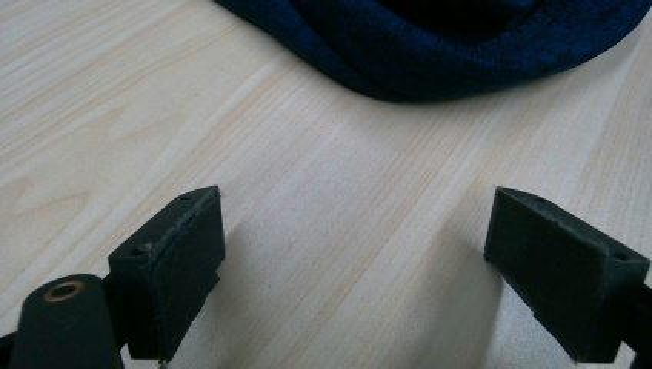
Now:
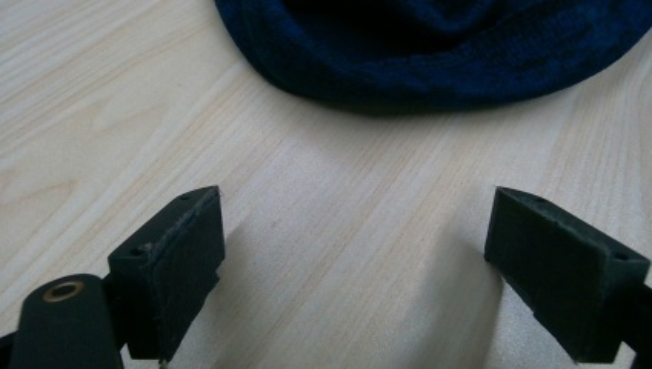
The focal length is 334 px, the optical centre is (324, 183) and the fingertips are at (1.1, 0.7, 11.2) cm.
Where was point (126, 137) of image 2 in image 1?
[142, 148]
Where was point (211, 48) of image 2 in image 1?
[230, 57]
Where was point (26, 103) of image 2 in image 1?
[43, 110]
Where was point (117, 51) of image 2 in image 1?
[135, 57]
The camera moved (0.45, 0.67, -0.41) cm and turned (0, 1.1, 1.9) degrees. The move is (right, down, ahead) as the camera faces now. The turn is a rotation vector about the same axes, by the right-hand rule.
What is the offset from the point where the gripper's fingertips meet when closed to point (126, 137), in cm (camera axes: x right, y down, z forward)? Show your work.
Same point in image 1: (142, 148)
Lens distortion: small
Corrected for the turn = (142, 148) rotated by (0, -1.1, -1.9) degrees = (133, 154)
Parallax in y = 154 - 137 = 17 px
Pixels from centre = 154 - 183 = -29 px
Depth = (focal length * move down - pixels from centre * move ahead) / parallax = (334 * 0.67 - (-29) * (-0.41)) / 17 = (223.78 - 11.89) / 17 = 211.89 / 17 = 12.5 cm
Right of the camera = (x - centre x) * depth / focal length = (126 - 324) * 12.5 / 334 = -7.4 cm
Down from the camera = (y - centre y) * depth / focal length = (137 - 183) * 12.5 / 334 = -1.7 cm
From the fingertips = (right, down, depth) - fingertips = (-7.4, -1.7, 12.5) - (1.1, 0.7, 11.2) = (-8.5, -2.4, 1.3) cm
Between the fingers? no
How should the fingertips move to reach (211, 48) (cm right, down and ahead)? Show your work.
Same point in image 1: (230, 57)
Lens distortion: small
Corrected for the turn = (230, 57) rotated by (0, -1.1, -1.9) degrees = (219, 60)
Parallax in y = 60 - 48 = 12 px
Pixels from centre = 60 - 183 = -123 px
Depth = (focal length * move down - pixels from centre * move ahead) / parallax = (334 * 0.67 - (-123) * (-0.41)) / 12 = (223.78 - 50.43) / 12 = 173.35 / 12 = 14.4 cm
Right of the camera = (x - centre x) * depth / focal length = (211 - 324) * 14.4 / 334 = -4.9 cm
Down from the camera = (y - centre y) * depth / focal length = (48 - 183) * 14.4 / 334 = -5.8 cm
From the fingertips = (right, down, depth) - fingertips = (-4.9, -5.8, 14.4) - (1.1, 0.7, 11.2) = (-6.0, -6.5, 3.2) cm
Between the fingers? no
